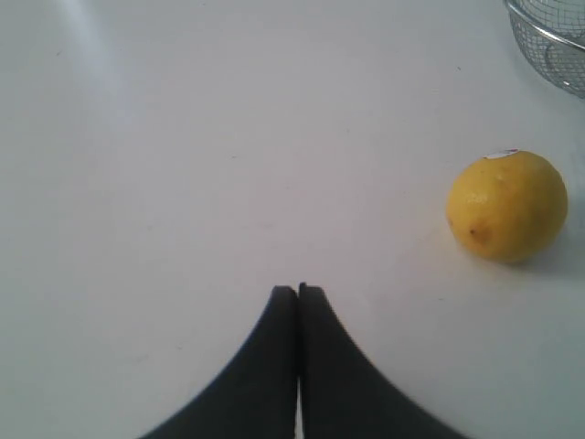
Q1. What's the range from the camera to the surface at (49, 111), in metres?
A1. 0.368m.

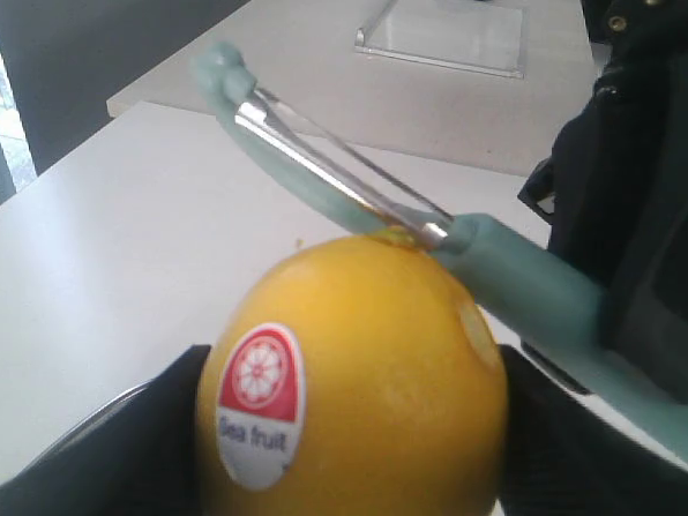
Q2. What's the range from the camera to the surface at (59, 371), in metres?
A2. 0.353m.

